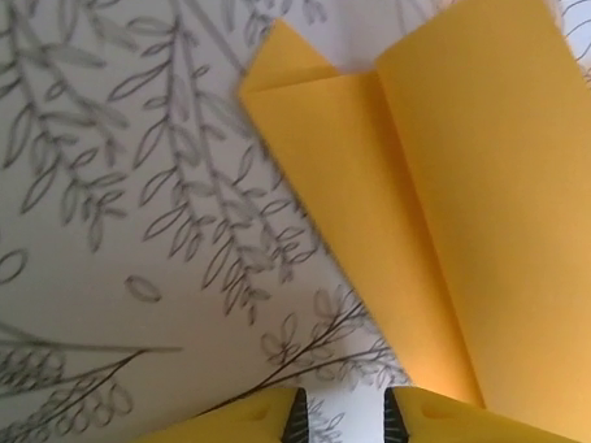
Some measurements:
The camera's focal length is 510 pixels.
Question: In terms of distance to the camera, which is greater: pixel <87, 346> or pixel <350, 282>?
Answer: pixel <350, 282>

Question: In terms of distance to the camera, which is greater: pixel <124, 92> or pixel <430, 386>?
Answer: pixel <430, 386>

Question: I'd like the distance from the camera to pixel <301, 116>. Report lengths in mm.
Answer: 82

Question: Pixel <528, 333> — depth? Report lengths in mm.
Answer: 90

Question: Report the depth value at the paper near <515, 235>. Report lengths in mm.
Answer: 86

